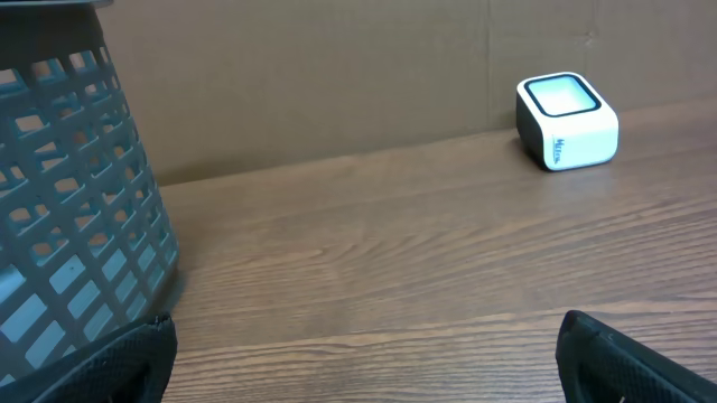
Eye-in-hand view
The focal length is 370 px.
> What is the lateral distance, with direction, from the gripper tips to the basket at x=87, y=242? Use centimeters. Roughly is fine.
About 19 centimeters left, I think.
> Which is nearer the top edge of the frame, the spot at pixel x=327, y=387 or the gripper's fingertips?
The gripper's fingertips are closer to the top edge than the spot at pixel x=327, y=387.
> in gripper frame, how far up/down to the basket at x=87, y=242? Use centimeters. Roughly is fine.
Move 6 centimeters down.
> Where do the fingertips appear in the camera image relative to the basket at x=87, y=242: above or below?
In the camera image, the fingertips are below the basket at x=87, y=242.
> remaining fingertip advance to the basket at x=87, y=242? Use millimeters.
143 millimeters more.
